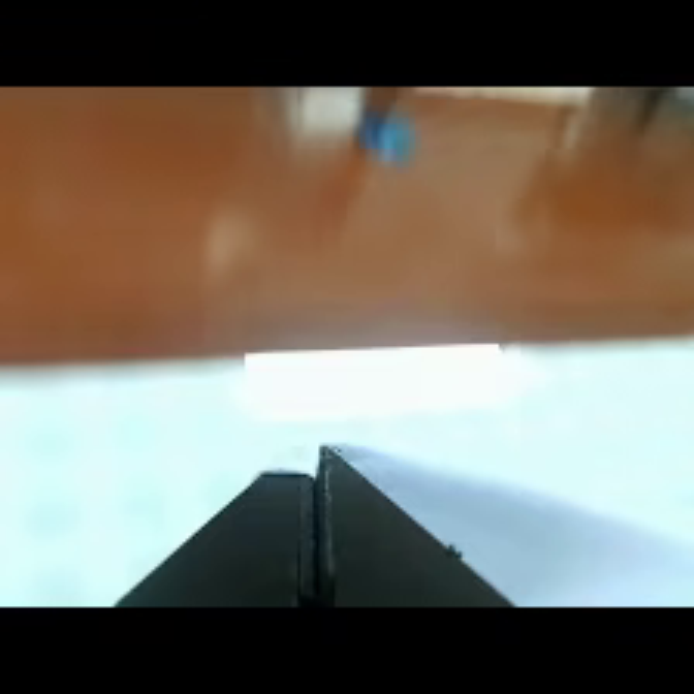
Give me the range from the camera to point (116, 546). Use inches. 24.3 in
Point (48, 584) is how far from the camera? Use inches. 22.9 in
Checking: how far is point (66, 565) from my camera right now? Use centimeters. 59.4 cm
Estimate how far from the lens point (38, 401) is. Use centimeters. 68.2 cm
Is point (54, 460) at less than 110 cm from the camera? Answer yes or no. Yes
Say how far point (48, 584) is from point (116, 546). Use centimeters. 6.0 cm
